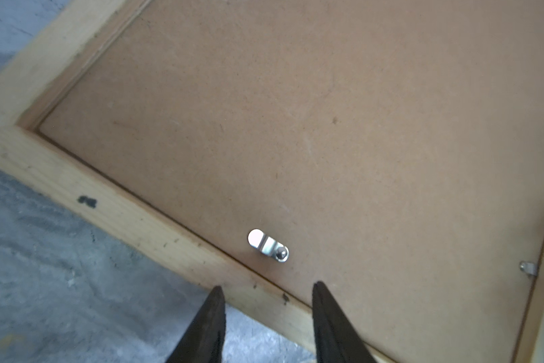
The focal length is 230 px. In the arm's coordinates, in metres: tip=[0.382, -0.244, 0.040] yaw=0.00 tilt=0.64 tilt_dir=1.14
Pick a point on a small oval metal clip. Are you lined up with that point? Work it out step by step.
Small oval metal clip: at (260, 241)
Where the gripper would land if it went straight down: (258, 287)
Error right in the image ≈ 0.002 m
Error up in the image ≈ 0.019 m
Image right, in the arm's axes = (cos(yaw), sin(yaw)) = (cos(0.00), sin(0.00)) = (1.000, 0.000)
Image up, in the arm's axes = (-sin(yaw), cos(yaw)) = (0.000, 1.000)
Move = error right · image right + error up · image up = 0.002 · (1.000, 0.000) + 0.019 · (0.000, 1.000) = (0.002, 0.019) m
New position = tip + move = (0.382, -0.244) + (0.002, 0.019) = (0.384, -0.225) m
Length of the move = √(0.002² + 0.019²) = 0.019 m
Lined up (within 0.02 m)? 0.019 < 0.02, so yes
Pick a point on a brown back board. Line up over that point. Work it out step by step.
Brown back board: at (341, 104)
Where the gripper would land if it went straight down: (258, 287)
Error right in the image ≈ 0.051 m
Error up in the image ≈ 0.089 m
Image right, in the arm's axes = (cos(yaw), sin(yaw)) = (cos(0.00), sin(0.00)) = (1.000, 0.000)
Image up, in the arm's axes = (-sin(yaw), cos(yaw)) = (0.000, 1.000)
Move = error right · image right + error up · image up = 0.051 · (1.000, 0.000) + 0.089 · (0.000, 1.000) = (0.051, 0.089) m
New position = tip + move = (0.382, -0.244) + (0.051, 0.089) = (0.433, -0.155) m
Length of the move = √(0.051² + 0.089²) = 0.103 m
Lined up to begin with (within 0.02 m)? 0.103 ≥ 0.02, so no
